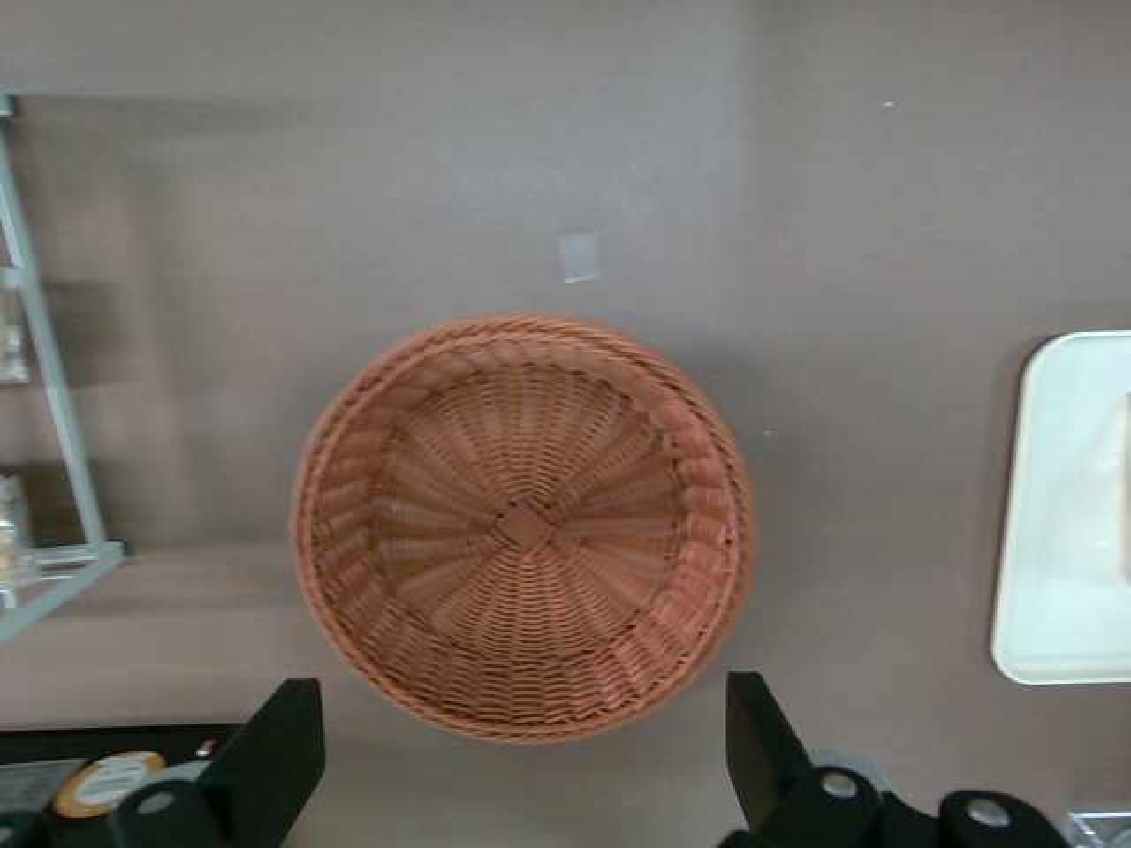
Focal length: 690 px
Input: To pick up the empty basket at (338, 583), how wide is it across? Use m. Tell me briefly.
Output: Around 0.295 m across.
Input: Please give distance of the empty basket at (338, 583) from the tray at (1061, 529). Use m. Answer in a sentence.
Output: My estimate is 0.515 m.
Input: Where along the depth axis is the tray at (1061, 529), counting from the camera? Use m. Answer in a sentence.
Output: It's 0.494 m away.
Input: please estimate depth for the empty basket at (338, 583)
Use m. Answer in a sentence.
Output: It's roughly 0.461 m from the lens.
